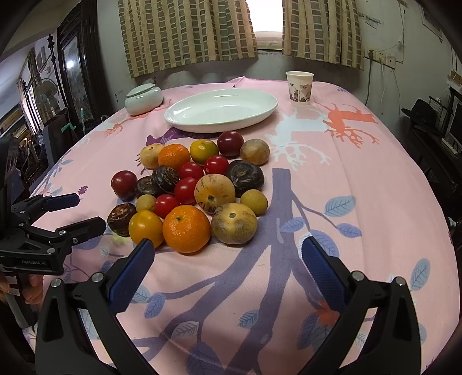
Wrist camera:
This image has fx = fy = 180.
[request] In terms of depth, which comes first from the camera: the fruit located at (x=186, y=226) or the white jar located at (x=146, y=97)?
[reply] The fruit.
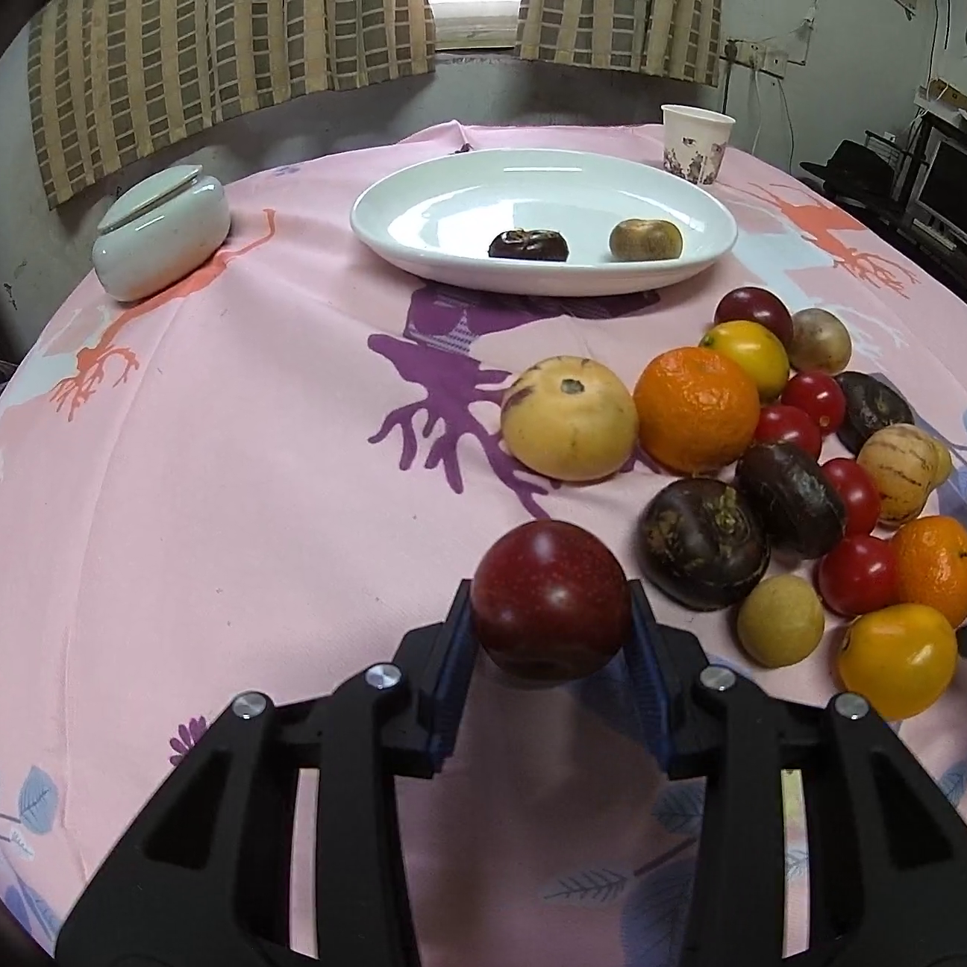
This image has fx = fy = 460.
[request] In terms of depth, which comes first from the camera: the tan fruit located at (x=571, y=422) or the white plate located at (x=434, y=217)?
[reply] The tan fruit.
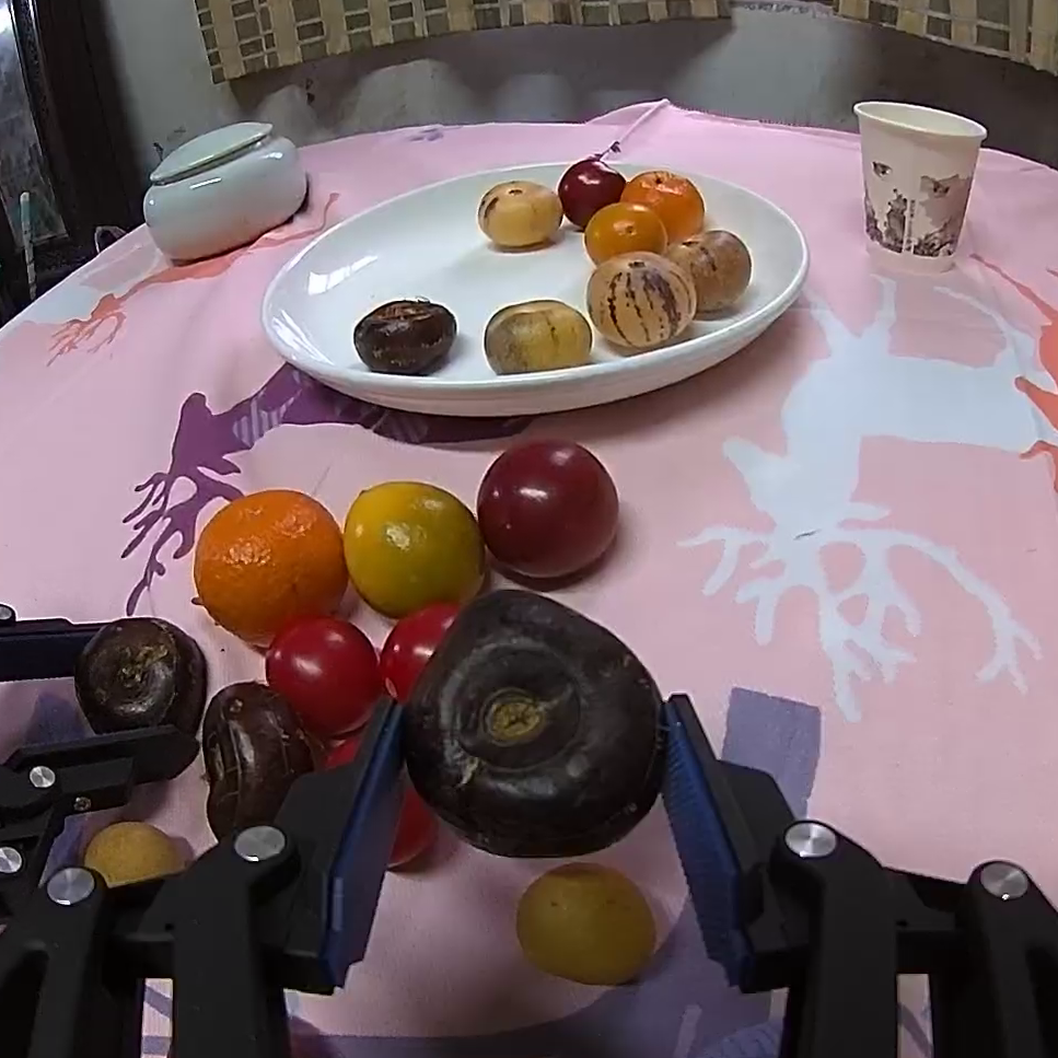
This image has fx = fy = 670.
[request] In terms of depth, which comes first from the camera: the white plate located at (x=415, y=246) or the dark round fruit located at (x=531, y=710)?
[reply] The dark round fruit.
